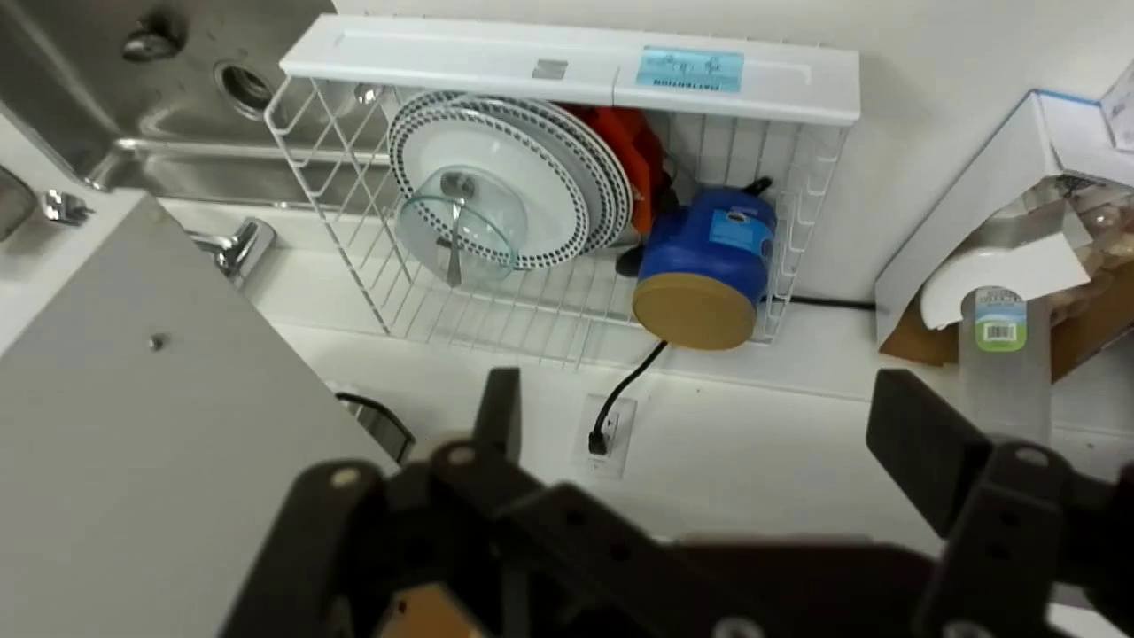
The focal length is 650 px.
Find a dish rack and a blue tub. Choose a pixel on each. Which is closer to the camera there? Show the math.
Dish rack: at (568, 66), depth ≈ 62.7 cm
Blue tub: at (708, 256), depth ≈ 75.4 cm
Depths: 62.7 < 75.4
Answer: dish rack
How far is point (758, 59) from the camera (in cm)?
61.9
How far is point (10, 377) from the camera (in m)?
0.248
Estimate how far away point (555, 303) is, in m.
1.035
